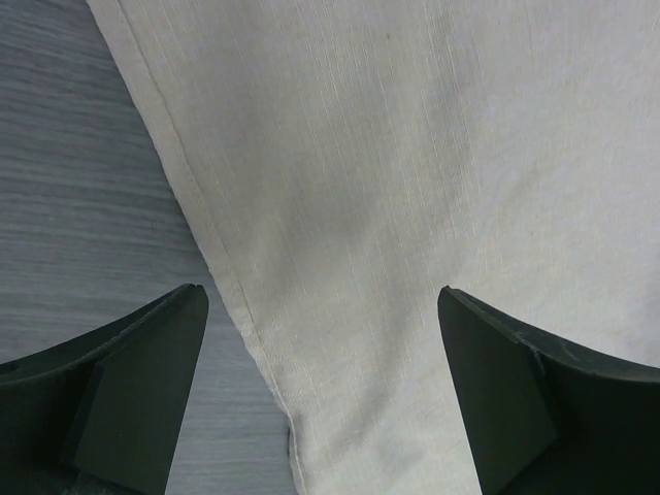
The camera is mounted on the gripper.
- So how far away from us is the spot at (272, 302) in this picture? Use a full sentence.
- In this image, the depth of the spot at (272, 302) is roughly 7.3 inches.
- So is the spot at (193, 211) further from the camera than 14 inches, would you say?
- no
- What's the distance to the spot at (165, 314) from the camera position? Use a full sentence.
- The image puts the spot at (165, 314) at a depth of 4.5 inches.
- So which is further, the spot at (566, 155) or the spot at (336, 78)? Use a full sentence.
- Of the spot at (566, 155) and the spot at (336, 78), the more remote from the camera is the spot at (566, 155).
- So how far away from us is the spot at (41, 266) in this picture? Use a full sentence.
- Along the camera's viewing axis, the spot at (41, 266) is 6.1 inches out.
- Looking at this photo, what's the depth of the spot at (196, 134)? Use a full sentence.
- The spot at (196, 134) sits 6.1 inches from the camera.
